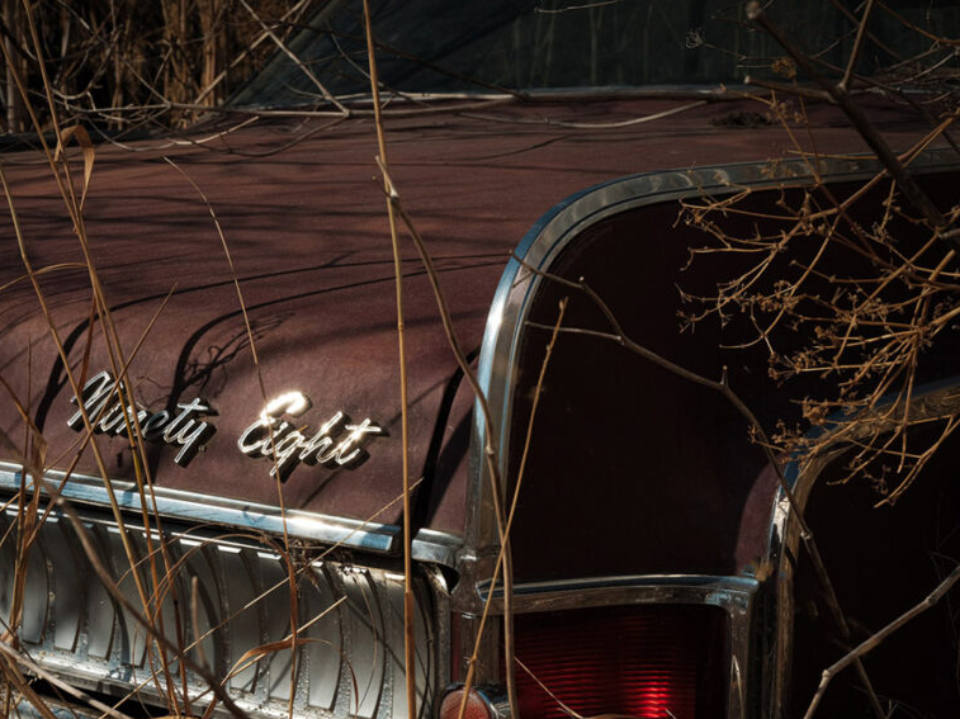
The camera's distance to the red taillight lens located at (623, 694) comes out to 183 cm.
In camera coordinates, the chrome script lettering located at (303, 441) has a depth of 187 cm.
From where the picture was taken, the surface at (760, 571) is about 181 cm away.
